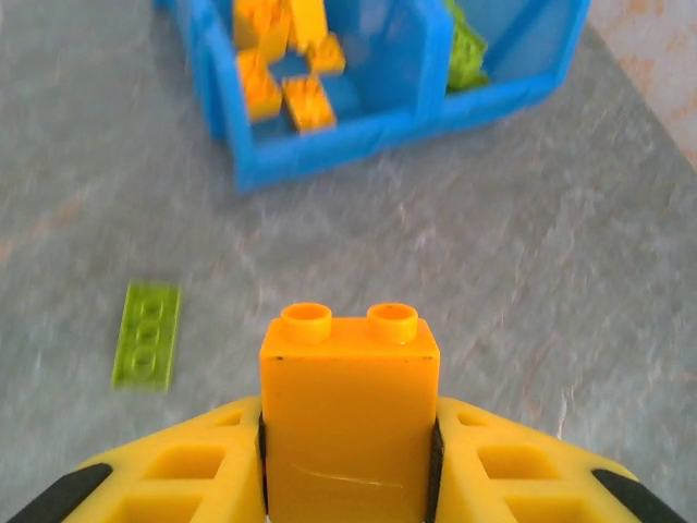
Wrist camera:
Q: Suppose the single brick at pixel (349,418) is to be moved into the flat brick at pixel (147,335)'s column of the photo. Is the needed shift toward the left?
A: yes
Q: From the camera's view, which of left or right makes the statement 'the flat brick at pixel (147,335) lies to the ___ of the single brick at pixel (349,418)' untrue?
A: right
